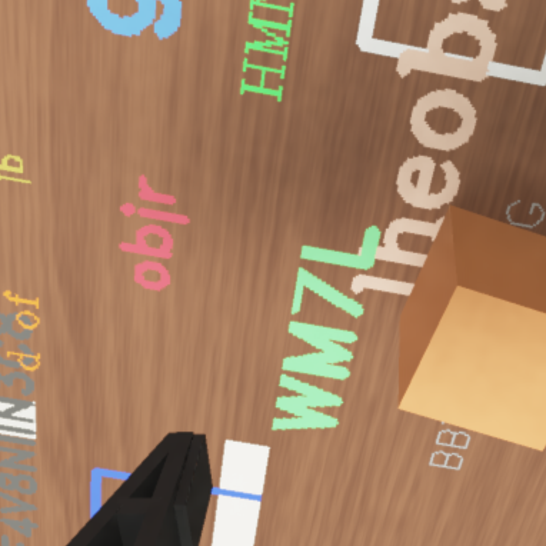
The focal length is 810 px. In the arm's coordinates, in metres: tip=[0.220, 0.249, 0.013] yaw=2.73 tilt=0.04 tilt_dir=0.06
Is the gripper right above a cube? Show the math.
Cube: pixel (499, 330)
Going straight down, the gripper lands at: (433, 343)
Error right in the image ~ 0.015 m
Error up in the image ~ 0.004 m
Image right, in the arm's axes = (cos(yaw), sin(yaw)) = (cos(2.73), sin(2.73)) = (-0.916, 0.400)
Image up, in the arm's axes = (-sin(yaw), cos(yaw)) = (-0.400, -0.916)
Move = error right * image right + error up * image up = 0.015 * (-0.916, 0.400) + 0.004 * (-0.400, -0.916) = (-0.015, 0.002) m
New position = tip + move = (0.220, 0.249) + (-0.015, 0.002) = (0.205, 0.251) m
Length of the move = sqrt((-0.015)**2 + 0.002**2) = 0.015 m
Lined up (within 0.02 m)? 0.015 < 0.02, so yes
